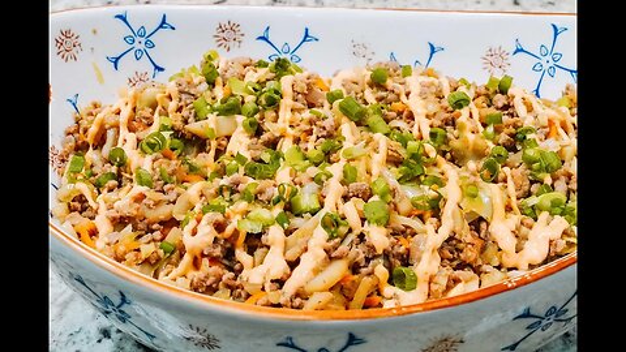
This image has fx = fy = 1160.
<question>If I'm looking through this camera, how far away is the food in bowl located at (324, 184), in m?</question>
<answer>0.523 meters</answer>
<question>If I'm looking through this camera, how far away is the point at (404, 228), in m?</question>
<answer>0.506 meters</answer>
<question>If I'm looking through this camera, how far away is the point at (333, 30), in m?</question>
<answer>0.686 meters</answer>
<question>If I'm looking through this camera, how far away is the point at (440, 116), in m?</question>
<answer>0.587 meters</answer>
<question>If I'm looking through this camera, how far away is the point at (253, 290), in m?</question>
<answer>0.477 meters</answer>
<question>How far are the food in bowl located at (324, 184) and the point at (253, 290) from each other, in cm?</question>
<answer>6.9 centimeters</answer>
